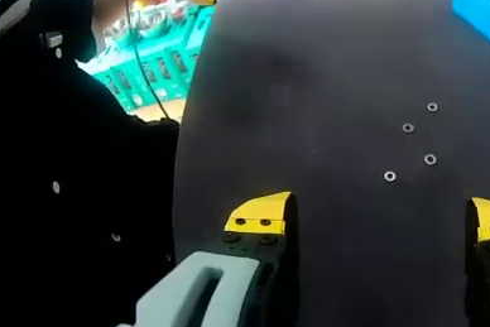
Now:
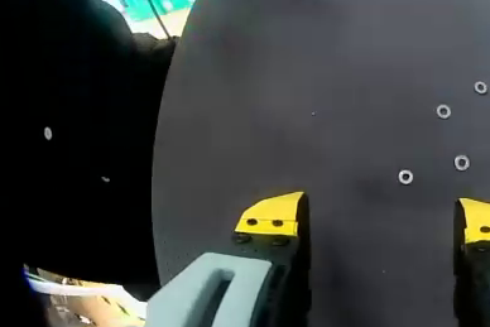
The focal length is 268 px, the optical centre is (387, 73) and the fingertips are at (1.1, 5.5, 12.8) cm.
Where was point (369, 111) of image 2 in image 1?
[350, 136]
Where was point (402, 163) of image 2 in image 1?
[383, 167]
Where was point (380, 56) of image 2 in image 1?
[351, 97]
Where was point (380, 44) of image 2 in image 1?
[350, 89]
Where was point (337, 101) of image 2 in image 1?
[323, 132]
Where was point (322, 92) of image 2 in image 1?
[310, 127]
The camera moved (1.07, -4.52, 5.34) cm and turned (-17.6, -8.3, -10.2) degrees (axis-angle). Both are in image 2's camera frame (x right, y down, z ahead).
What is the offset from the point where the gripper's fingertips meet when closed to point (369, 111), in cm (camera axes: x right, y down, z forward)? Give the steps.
Match in image 1: (350, 136)
Lens distortion: small
With the camera's turn undone = (350, 136) rotated by (17.6, 8.3, 10.2) degrees = (387, 49)
Shift in y = 49 − 111 = -62 px
Pixels from centre = 49 − 73 = -24 px
Depth = (focal length × move down − pixels from centre × move ahead) ÷ shift = (268 × (-4.52) − (-24) × 5.34) ÷ (-62) = (-1211.36 − (-128.16)) ÷ (-62) = -1083.2 ÷ (-62) = 17.5 cm
Right of the camera = (x − centre x) × depth ÷ focal length = (369 − 387) × 17.5 ÷ 268 = -1.2 cm
Down from the camera = (y − centre y) × depth ÷ focal length = (111 − 73) × 17.5 ÷ 268 = 2.5 cm
From the fingertips = (right, down, depth) − fingertips = (-1.2, 2.5, 17.5) − (1.1, 5.5, 12.8) = (-2.3, -3.0, 4.7) cm
Would closing now pinch that exact spot? no
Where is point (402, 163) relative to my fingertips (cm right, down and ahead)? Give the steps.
Match in image 1: (383, 167)
Lens distortion: small
With the camera's turn undone = (383, 167) rotated by (17.6, 8.3, 10.2) degrees = (413, 83)
Shift in y = 83 − 163 = -80 px
Pixels from centre = 83 − 73 = 10 px
Depth = (focal length × move down − pixels from centre × move ahead) ÷ shift = (268 × (-4.52) − 10 × 5.34) ÷ (-80) = (-1211.36 − 53.4) ÷ (-80) = -1264.76 ÷ (-80) = 15.8 cm
Right of the camera ≈ 1.0 cm
Down from the camera ≈ 5.5 cm
From the fingertips = (right, down, depth) − fingertips = (1.0, 5.5, 15.8) − (1.1, 5.5, 12.8) = (-0.1, 0.0, 3.0) cm
Would closing now pinch that exact spot? no
